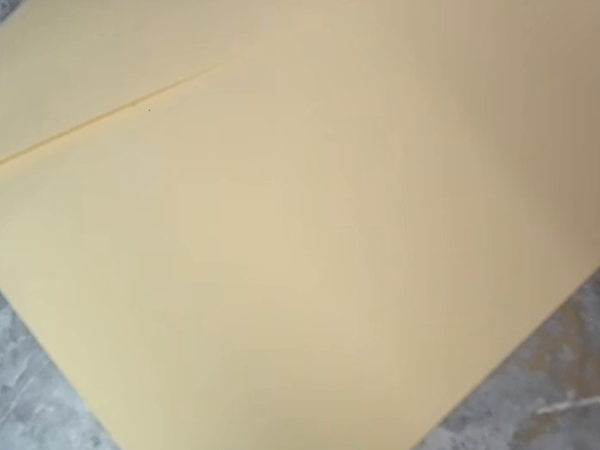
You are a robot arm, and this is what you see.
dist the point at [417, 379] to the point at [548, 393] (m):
0.02
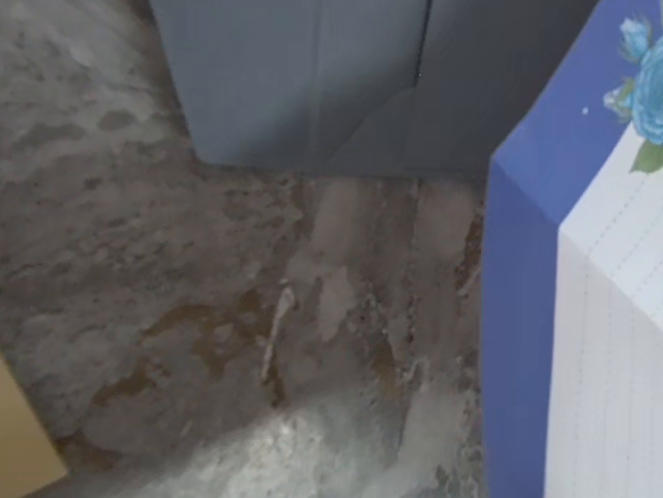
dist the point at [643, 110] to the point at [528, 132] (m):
0.03
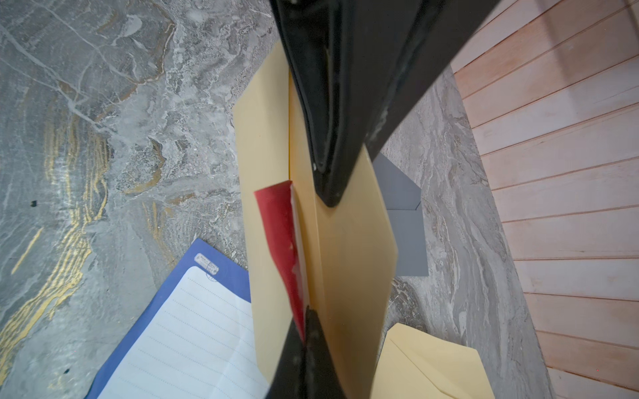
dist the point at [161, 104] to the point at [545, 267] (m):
0.69
